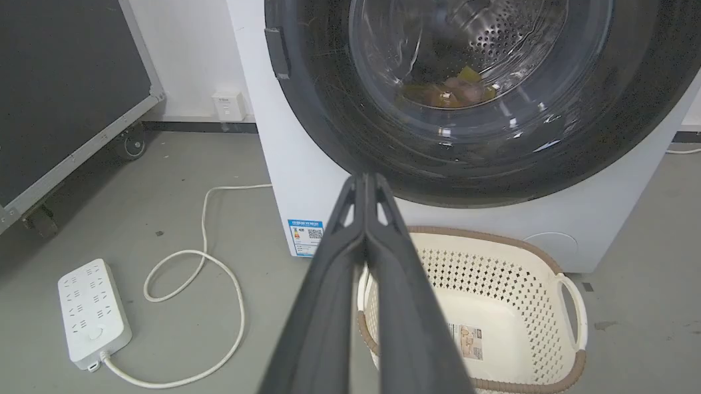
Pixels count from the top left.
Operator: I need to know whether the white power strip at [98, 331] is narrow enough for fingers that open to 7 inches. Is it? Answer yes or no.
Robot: yes
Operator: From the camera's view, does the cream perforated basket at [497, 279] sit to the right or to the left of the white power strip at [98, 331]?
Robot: right
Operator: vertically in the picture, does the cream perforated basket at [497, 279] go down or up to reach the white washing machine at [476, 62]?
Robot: up
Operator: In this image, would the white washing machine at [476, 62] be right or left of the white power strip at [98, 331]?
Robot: right
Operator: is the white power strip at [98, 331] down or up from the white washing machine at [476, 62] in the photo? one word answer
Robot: down
